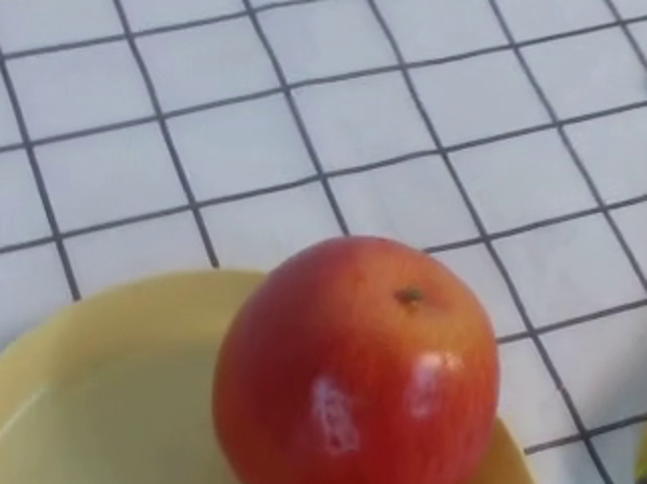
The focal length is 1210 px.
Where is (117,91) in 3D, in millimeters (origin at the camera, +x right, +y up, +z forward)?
(-74, 54, 439)

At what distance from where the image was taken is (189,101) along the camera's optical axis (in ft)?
1.44

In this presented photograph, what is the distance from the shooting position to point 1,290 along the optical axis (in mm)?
391

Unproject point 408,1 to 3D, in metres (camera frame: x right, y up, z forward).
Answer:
(0.032, 0.091, 0.468)

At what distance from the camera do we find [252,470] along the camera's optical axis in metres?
0.31

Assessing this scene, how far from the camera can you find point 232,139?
42.9 centimetres

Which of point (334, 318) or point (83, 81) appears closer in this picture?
point (334, 318)

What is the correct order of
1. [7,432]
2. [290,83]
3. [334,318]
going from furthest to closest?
1. [290,83]
2. [7,432]
3. [334,318]

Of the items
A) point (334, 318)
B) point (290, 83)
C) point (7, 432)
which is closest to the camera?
point (334, 318)

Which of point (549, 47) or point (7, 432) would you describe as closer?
point (7, 432)

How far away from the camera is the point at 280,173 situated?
16.65 inches

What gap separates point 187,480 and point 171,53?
0.17 m

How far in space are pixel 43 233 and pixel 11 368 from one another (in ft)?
0.21

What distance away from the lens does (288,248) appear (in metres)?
0.41

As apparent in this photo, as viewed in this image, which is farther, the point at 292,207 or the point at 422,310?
the point at 292,207

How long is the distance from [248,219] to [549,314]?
0.11 m

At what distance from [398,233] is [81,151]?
11.5 centimetres

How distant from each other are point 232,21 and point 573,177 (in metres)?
0.14

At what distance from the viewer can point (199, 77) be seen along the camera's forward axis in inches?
17.42

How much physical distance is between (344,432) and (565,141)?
194 millimetres

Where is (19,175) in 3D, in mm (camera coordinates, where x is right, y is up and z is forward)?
(-105, 23, 416)

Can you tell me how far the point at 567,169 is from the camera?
1.429 ft

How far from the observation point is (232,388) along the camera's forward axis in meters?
0.31
